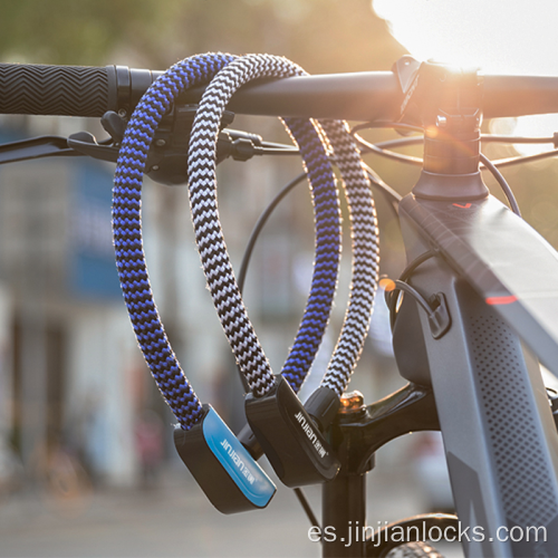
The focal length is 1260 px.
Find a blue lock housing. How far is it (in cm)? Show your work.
Position in the image: (223, 465)
Edges: (179, 425), (259, 508)
Size in pixels = √((259 - 179)² + (508 - 425)²) = 115 px
Physical size ≈ 7.3 cm
Depth = focal length · physical size / size in pixels = 1260 · 7.3 / 115 = 80.0 cm
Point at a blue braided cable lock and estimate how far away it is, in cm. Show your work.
Position in the image: (150, 332)
Edges: (150, 87), (223, 512)
Size in pixels = √((223 - 150)² + (512 - 87)²) = 431 px
Physical size ≈ 27.5 cm
Depth = focal length · physical size / size in pixels = 1260 · 27.5 / 431 = 80.4 cm
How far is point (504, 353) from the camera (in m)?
0.80
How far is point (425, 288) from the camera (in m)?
0.84
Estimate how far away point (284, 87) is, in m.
0.88
